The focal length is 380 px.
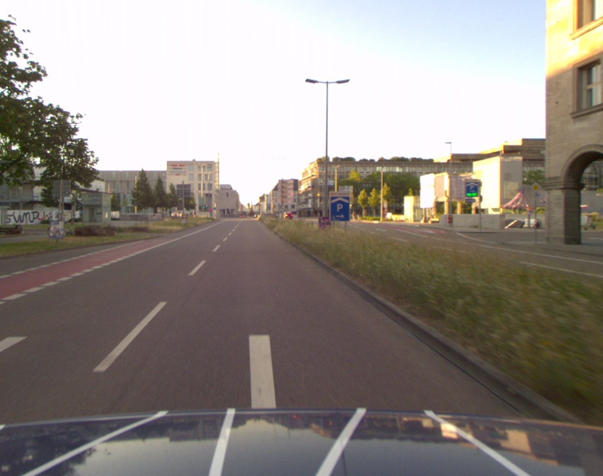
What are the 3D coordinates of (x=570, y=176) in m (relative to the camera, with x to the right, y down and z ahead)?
(12.83, -3.11, 21.77)

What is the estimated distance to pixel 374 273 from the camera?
7928 millimetres

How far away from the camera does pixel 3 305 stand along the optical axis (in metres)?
6.59

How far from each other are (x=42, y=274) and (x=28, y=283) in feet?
4.97

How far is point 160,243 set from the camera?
2101 cm

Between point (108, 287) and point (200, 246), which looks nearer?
point (108, 287)

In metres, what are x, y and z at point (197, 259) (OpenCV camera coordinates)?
(-3.85, 0.79, 13.39)

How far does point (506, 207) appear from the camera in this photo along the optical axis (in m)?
84.3

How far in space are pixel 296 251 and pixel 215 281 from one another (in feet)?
23.1

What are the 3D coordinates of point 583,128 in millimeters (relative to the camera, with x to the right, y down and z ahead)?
(12822, -5231, 20708)

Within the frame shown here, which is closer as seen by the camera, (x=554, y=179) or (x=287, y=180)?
(x=554, y=179)

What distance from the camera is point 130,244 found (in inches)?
809

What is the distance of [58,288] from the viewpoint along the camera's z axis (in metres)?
8.25

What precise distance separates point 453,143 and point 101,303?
136 ft

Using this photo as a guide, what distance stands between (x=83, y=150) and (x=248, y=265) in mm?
14986

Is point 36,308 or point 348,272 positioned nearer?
point 36,308

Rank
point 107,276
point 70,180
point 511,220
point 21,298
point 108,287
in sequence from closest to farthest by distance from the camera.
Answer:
point 21,298, point 108,287, point 107,276, point 70,180, point 511,220

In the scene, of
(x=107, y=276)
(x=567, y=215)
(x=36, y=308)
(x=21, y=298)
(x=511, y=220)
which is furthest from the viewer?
(x=511, y=220)

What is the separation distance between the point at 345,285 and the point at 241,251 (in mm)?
8731

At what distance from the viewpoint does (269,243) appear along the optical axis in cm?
1995

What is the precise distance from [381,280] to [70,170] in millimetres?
20544

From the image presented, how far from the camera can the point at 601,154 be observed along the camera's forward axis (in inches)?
780

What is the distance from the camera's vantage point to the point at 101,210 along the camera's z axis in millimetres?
49520
